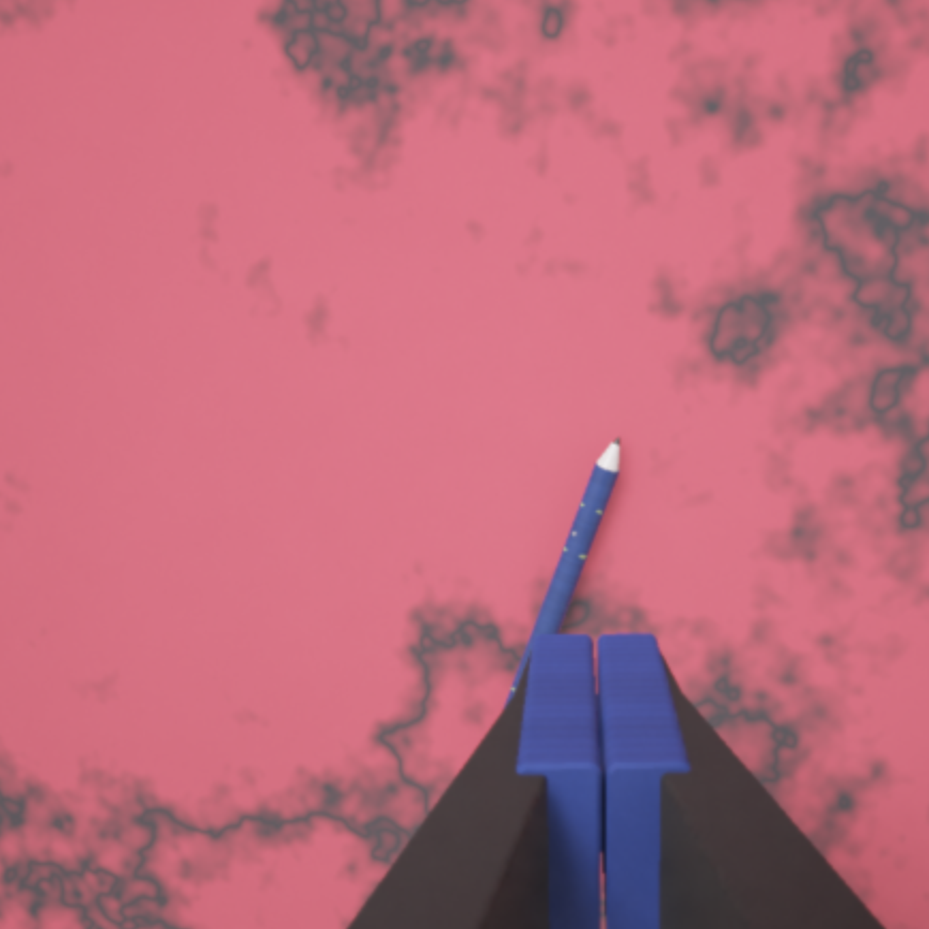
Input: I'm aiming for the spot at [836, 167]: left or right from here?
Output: right
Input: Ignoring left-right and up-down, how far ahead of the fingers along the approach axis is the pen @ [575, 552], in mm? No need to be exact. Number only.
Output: 91
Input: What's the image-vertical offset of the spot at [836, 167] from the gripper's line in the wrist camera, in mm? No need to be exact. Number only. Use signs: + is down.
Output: -100
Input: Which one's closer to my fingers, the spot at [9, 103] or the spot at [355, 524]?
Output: spot at [355, 524]
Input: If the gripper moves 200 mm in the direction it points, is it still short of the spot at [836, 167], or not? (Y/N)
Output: N.
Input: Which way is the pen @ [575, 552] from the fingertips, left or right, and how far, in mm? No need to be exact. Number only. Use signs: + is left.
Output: +3
